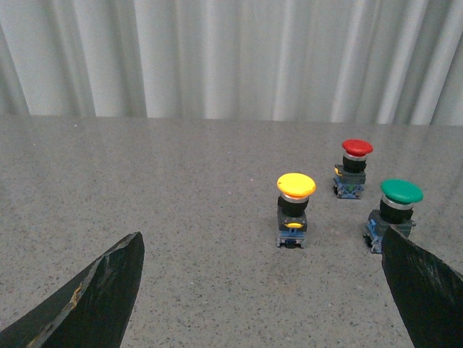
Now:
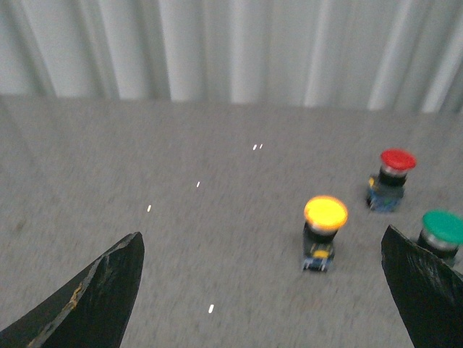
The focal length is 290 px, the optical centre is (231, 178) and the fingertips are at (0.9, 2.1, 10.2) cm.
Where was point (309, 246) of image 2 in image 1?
[283, 219]
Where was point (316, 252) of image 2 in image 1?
[290, 224]
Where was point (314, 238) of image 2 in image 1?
[287, 212]
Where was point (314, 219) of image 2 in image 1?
[286, 190]
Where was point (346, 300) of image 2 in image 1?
[321, 269]
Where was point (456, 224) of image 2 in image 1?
[410, 187]
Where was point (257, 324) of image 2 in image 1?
[238, 293]
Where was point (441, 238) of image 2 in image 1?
[399, 201]
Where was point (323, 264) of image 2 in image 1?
[298, 239]
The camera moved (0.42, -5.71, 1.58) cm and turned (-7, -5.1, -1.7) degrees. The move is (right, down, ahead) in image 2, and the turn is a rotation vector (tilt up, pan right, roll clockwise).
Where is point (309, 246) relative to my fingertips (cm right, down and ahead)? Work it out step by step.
Same point in image 1: (283, 219)
Lens distortion: small
Without the rotation = (283, 219) rotated by (7, 5.1, 1.7) degrees = (309, 186)
Shift in y = 186 - 246 = -60 px
Pixels from centre = 186 - 178 = 8 px
Depth = (focal length × move down - pixels from centre × move ahead) / shift = (290 × (-5.71) - 8 × 1.58) / (-60) = (-1655.9 - 12.64) / (-60) = -1668.54 / (-60) = 27.8 cm
Right of the camera = (x - centre x) × depth / focal length = (309 - 231) × 27.8 / 290 = 7.5 cm
Down from the camera = (y - centre y) × depth / focal length = (246 - 178) × 27.8 / 290 = 6.5 cm
From the fingertips = (right, down, depth) - fingertips = (7.5, 6.5, 27.8) - (0.9, 2.1, 10.2) = (6.6, 4.4, 17.6) cm
Between the fingers? no
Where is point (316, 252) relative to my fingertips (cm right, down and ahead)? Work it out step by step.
Same point in image 1: (290, 224)
Lens distortion: small
Without the rotation = (290, 224) rotated by (7, 5.1, 1.7) degrees = (316, 191)
Shift in y = 191 - 252 = -61 px
Pixels from centre = 191 - 178 = 13 px
Depth = (focal length × move down - pixels from centre × move ahead) / shift = (290 × (-5.71) - 13 × 1.58) / (-61) = (-1655.9 - 20.54) / (-61) = -1676.44 / (-61) = 27.5 cm
Right of the camera = (x - centre x) × depth / focal length = (316 - 231) × 27.5 / 290 = 8.1 cm
Down from the camera = (y - centre y) × depth / focal length = (252 - 178) × 27.5 / 290 = 7.0 cm
From the fingertips = (right, down, depth) - fingertips = (8.1, 7.0, 27.5) - (0.9, 2.1, 10.2) = (7.2, 4.9, 17.3) cm
Between the fingers? no
